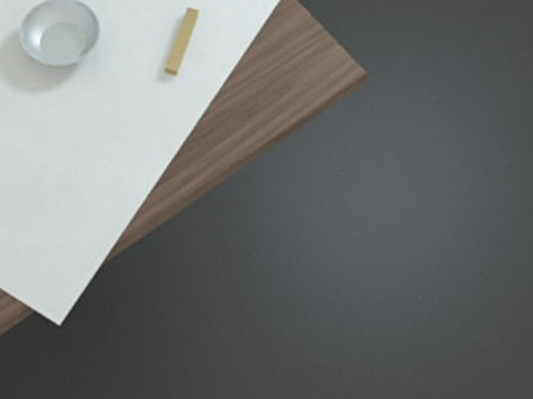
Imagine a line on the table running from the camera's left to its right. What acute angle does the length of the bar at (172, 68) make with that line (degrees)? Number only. 75
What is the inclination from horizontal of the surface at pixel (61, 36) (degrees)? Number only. 0
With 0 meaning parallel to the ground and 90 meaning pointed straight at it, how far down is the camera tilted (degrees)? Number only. 68
